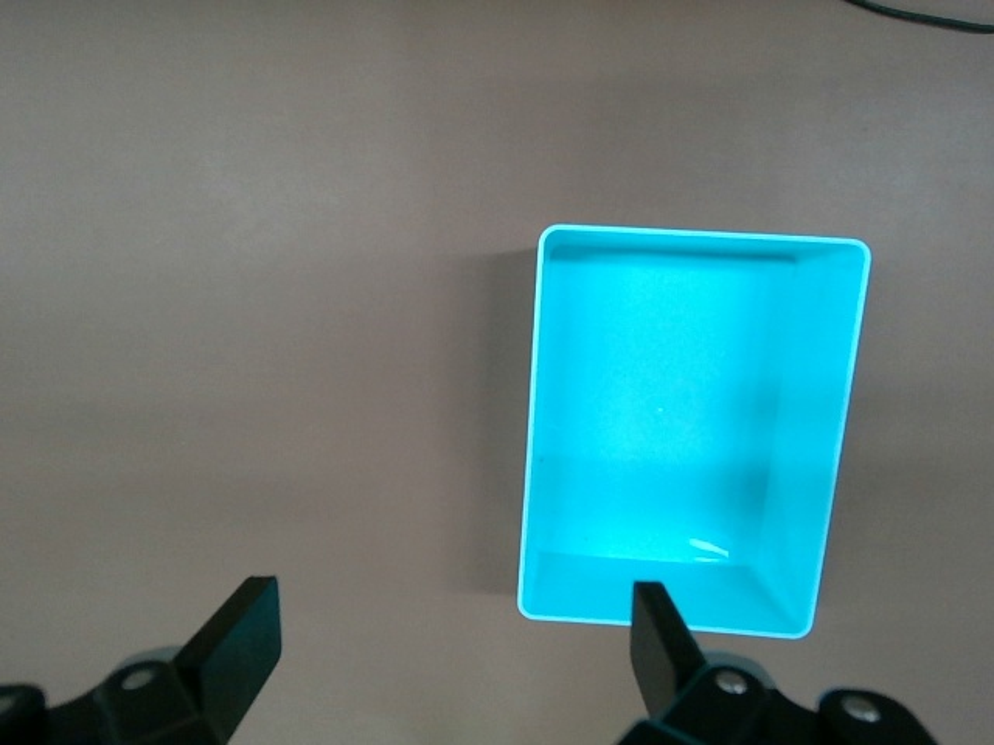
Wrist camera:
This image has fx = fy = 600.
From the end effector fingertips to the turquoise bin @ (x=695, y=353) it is 432 mm.
